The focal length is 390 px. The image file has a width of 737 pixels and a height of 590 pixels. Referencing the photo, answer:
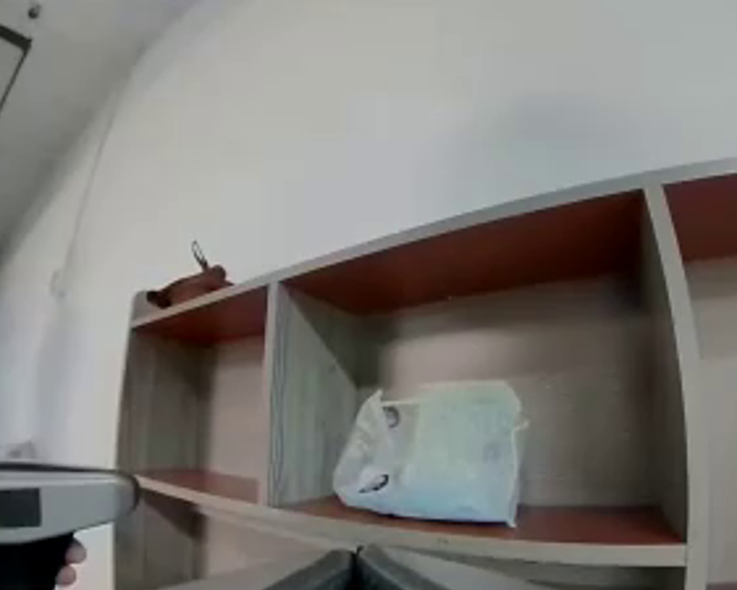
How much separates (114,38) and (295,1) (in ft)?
4.17

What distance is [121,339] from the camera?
0.83 meters

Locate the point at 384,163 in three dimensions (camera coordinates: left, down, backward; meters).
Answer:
(-0.022, -0.180, -0.537)

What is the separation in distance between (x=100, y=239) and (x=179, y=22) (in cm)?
101.6

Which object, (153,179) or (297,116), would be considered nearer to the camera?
(297,116)

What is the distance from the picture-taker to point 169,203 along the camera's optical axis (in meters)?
0.87

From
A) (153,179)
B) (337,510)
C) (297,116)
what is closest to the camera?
(337,510)

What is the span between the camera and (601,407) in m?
0.31

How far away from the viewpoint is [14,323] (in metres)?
1.68

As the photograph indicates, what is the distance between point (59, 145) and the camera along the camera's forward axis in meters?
2.02

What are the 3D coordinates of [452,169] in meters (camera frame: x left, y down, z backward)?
(-0.102, -0.154, -0.475)

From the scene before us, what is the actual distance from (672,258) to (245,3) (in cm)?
131.8

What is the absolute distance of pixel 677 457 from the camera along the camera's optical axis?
0.19 metres

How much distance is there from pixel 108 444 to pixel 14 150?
243.4 centimetres

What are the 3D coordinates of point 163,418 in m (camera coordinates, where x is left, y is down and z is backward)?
(0.316, 0.185, -0.546)

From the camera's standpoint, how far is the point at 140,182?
3.363 ft

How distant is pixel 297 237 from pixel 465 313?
29.1cm

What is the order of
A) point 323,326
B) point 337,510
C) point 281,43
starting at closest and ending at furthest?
point 337,510, point 323,326, point 281,43

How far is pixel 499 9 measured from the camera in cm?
51.7

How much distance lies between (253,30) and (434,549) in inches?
46.11

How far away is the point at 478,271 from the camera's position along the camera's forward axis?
35.1 cm

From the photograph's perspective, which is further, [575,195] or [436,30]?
[436,30]
